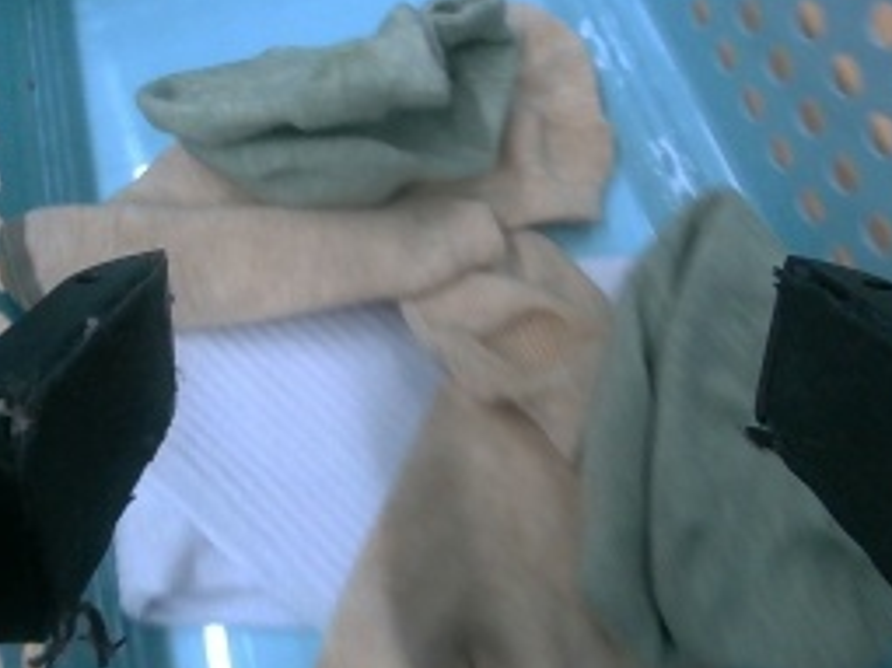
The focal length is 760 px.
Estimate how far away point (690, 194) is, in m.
0.203
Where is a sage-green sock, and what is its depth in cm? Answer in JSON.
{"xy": [701, 508], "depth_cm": 13.1}
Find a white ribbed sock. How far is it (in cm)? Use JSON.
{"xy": [281, 456], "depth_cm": 17.1}
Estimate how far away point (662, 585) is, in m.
0.128
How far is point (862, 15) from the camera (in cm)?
14.7
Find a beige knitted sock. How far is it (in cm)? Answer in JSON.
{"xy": [491, 351], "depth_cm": 15.9}
